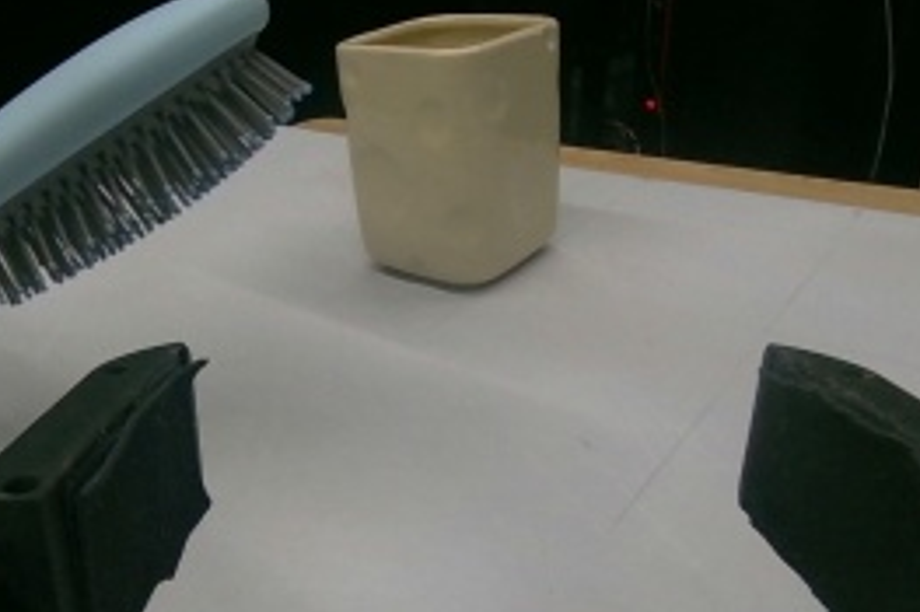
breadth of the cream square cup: 0.095 m.
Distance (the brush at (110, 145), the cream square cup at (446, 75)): 0.151 m.
